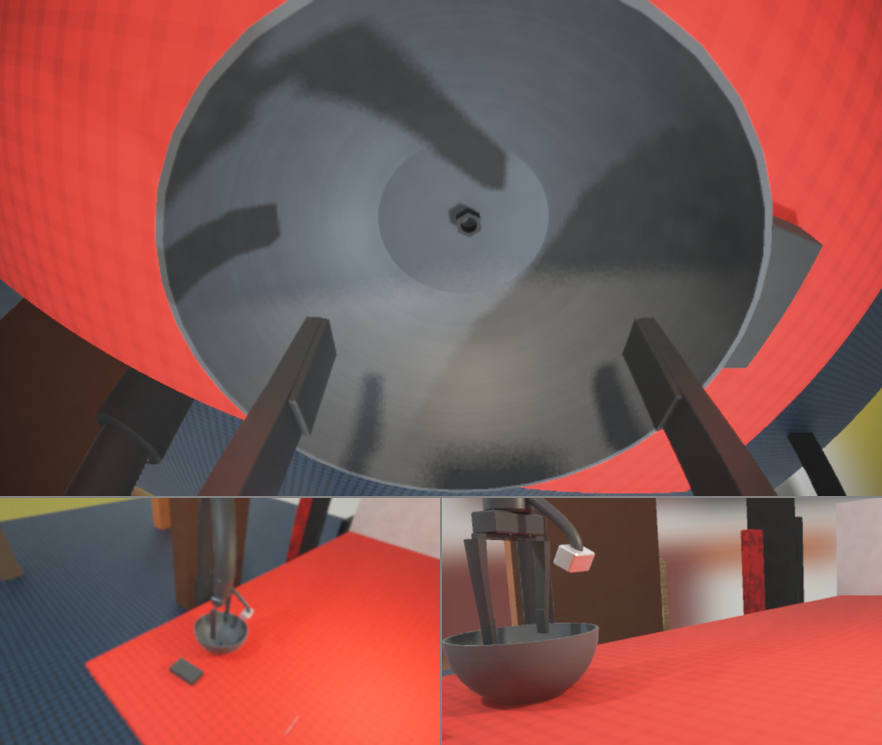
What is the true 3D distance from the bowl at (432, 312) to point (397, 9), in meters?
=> roughly 0.134 meters
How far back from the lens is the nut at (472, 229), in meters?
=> roughly 0.159 meters
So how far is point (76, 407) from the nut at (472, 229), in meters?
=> roughly 1.348 meters
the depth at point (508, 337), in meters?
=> roughly 0.177 meters
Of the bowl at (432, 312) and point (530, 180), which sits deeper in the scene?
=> the bowl at (432, 312)
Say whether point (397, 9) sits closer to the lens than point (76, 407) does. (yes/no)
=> yes
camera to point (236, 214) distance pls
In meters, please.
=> roughly 0.116 meters
